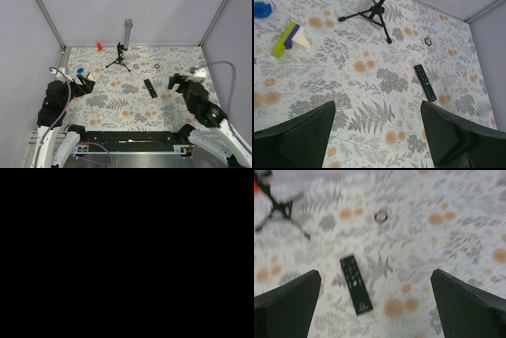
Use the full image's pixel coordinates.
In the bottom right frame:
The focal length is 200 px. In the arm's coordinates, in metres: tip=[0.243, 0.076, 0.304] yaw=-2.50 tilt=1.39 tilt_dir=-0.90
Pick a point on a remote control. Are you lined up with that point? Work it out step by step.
Remote control: at (356, 285)
Where the gripper would land if lowered vertically: (398, 328)
Offset right in the picture ≈ -0.095 m
Offset up in the picture ≈ 0.098 m
Picture right, in the arm's axes = (cos(yaw), sin(yaw)) = (cos(-2.50), sin(-2.50)) = (-0.801, -0.598)
Picture up, in the arm's axes = (-sin(yaw), cos(yaw)) = (0.598, -0.801)
Move = offset right · picture right + offset up · picture up = -0.095 · (-0.801, -0.598) + 0.098 · (0.598, -0.801) = (0.135, -0.022) m
New position = tip + move = (0.243, 0.076) + (0.135, -0.022) = (0.378, 0.054) m
Length of the move = √(0.135² + (-0.022)²) = 0.137 m
Lined up (within 0.02 m)? 0.137 ≥ 0.02, so no
